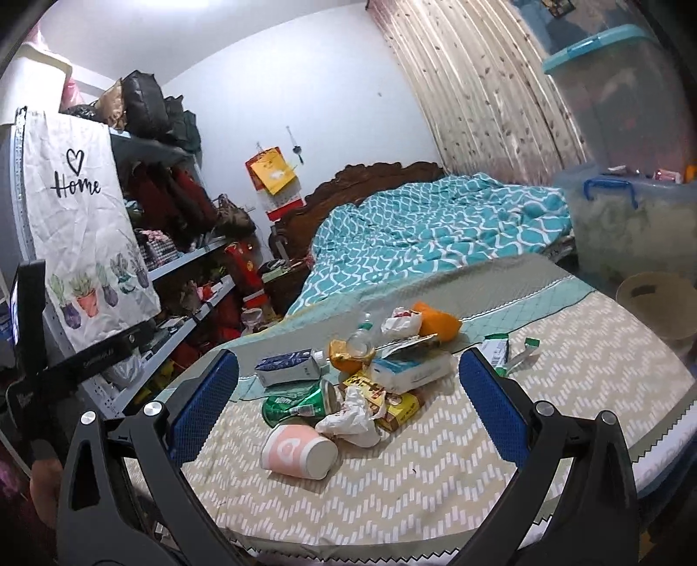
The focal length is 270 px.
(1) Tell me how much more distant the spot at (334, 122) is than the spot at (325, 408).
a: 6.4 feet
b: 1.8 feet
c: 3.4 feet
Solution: a: 6.4 feet
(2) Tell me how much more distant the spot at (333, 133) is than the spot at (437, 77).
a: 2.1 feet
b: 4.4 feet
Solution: a: 2.1 feet
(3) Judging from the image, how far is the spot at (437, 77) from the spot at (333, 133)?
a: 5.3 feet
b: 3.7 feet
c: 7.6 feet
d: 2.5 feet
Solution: b: 3.7 feet
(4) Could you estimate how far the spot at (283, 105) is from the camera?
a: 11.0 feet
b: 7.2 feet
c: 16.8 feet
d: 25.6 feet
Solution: b: 7.2 feet
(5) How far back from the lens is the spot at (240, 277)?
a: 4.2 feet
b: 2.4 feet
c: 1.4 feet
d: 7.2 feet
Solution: d: 7.2 feet
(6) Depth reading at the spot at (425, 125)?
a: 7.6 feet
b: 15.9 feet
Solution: a: 7.6 feet
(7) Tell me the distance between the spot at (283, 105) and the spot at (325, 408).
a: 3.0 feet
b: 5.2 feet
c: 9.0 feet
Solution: c: 9.0 feet
